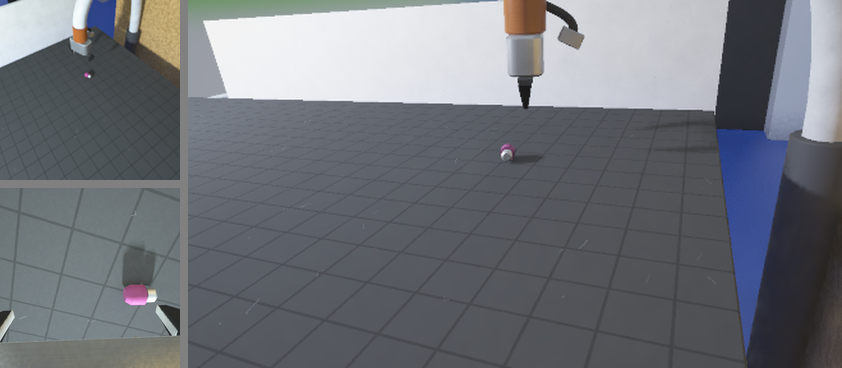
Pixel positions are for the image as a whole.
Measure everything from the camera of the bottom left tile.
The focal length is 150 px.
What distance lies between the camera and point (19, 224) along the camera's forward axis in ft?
0.514

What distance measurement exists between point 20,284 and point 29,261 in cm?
3.3

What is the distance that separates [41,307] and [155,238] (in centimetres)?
16.4

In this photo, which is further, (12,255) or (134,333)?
(134,333)

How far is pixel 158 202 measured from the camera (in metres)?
0.151

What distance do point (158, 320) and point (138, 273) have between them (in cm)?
8.4

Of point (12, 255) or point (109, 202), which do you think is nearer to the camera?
point (109, 202)

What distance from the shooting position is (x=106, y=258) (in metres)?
0.176

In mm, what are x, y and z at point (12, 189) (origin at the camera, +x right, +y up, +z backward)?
(-73, 84, -143)

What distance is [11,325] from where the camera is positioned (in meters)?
0.218

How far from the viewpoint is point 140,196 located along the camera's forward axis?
14.8cm

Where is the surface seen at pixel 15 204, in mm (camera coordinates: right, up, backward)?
(-73, 72, -149)

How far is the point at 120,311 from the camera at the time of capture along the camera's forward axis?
8.30 inches

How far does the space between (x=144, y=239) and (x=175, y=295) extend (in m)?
0.089

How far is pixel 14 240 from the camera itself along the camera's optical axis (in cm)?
16.4

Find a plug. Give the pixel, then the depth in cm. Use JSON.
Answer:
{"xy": [139, 294], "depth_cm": 17.2}

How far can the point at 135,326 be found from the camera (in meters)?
0.224

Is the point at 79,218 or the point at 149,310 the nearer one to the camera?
the point at 79,218
